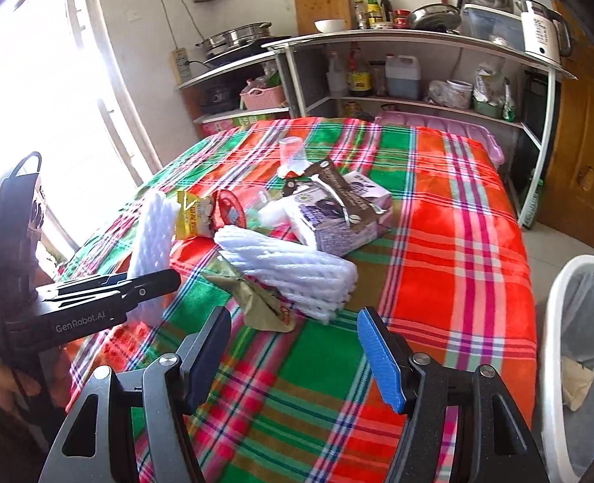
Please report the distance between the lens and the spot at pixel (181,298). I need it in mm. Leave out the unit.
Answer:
188
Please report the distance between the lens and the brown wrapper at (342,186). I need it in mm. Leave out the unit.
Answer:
179
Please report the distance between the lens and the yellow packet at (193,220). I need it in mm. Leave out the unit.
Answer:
225
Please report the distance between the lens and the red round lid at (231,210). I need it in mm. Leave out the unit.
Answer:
213
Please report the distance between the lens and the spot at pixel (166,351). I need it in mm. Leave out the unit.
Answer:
152
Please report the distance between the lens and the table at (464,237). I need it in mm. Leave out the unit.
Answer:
168
